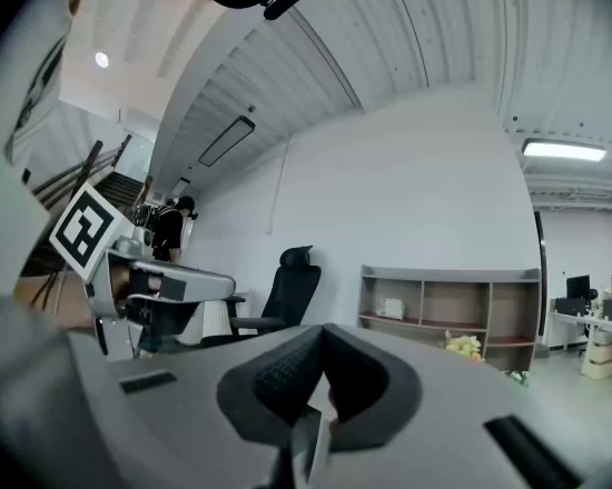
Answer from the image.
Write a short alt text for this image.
Wide-angle gripper view of a white-walled room with an office chair and a low shelf.
From the camera's viewpoint, is the point at (392,310) closer in than point (315,218)? Answer in JSON.
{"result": true}
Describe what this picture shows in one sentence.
A fisheye view from a gripper shows its dark jaws over a grey surface in a white room, with a black office chair, a low shelf unit, and a person in dark clothing near some stairs.
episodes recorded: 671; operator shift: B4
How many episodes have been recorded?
671 episodes
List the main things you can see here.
A gripper, a black office chair, a shelf unit, a black-and-white square marker, stairs, a person, ceiling lights, and a desk with a monitor.
